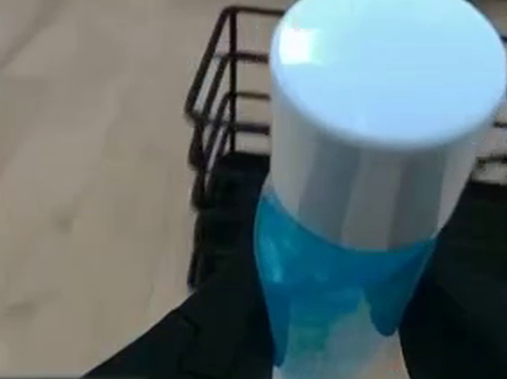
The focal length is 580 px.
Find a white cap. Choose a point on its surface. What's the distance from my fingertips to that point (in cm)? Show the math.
Where the fingertips would meet: pixel (330, 256), depth: about 11.0 cm
White cap: pixel (388, 63), depth: about 5.6 cm
Ahead = object depth - fingertip depth = 5.6 - 11.0 = -5.4 cm
Right of the fingertips: about 0.1 cm
Down from the fingertips: about -2.8 cm
Straight-line distance = sqrt(ahead^2 + right^2 + down^2) = sqrt((-5.4)^2 + 0.1^2 + (-2.8)^2) = 6.1 cm
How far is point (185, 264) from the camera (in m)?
0.266
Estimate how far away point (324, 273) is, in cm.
7.0
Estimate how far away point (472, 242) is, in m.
0.251
